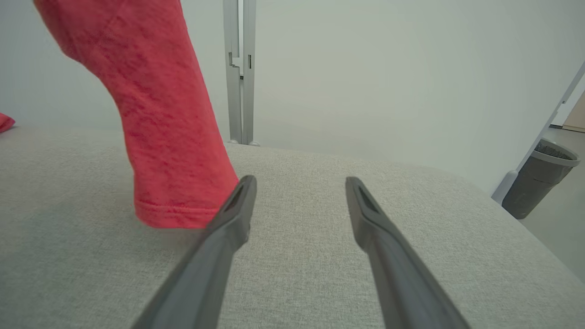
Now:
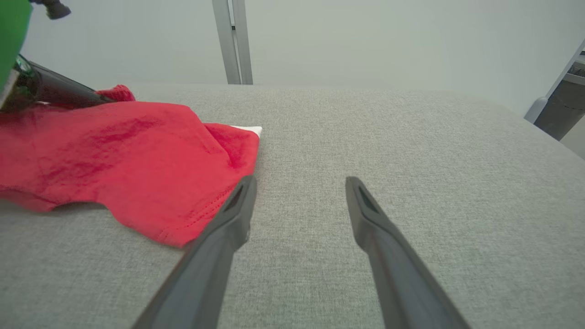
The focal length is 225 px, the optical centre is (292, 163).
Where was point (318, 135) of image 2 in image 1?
[308, 207]
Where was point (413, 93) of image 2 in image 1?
[393, 168]
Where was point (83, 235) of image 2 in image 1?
[92, 291]
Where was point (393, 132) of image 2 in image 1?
hidden
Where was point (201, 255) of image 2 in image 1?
on the gripper
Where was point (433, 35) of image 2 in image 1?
[414, 113]
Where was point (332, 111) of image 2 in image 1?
[321, 182]
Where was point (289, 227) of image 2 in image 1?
[277, 298]
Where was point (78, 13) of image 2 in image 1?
hidden
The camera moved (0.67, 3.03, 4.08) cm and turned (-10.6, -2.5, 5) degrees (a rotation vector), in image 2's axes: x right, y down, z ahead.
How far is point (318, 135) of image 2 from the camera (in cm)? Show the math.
Same point in image 1: (308, 207)
Lens distortion: small
With the camera's turn undone = (308, 207) rotated by (10.6, 2.5, -5) degrees = (319, 163)
Disparity in y = 163 - 135 = 28 px
Pixels from centre = 163 - 163 = 0 px
Depth = (focal length · move down - pixels from centre · move ahead) / disparity = (225 · 3.03 - 0 · 4.08) / 28 = (681.75 - 0) / 28 = 681.75 / 28 = 24.3 cm
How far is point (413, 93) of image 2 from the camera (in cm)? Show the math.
Same point in image 1: (393, 168)
Lens distortion: small
With the camera's turn undone = (393, 168) rotated by (10.6, 2.5, -5) degrees = (405, 116)
Disparity in y = 116 - 93 = 23 px
Pixels from centre = 116 - 163 = -47 px
Depth = (focal length · move down - pixels from centre · move ahead) / disparity = (225 · 3.03 - (-47) · 4.08) / 23 = (681.75 - (-191.76)) / 23 = 873.51 / 23 = 38.0 cm
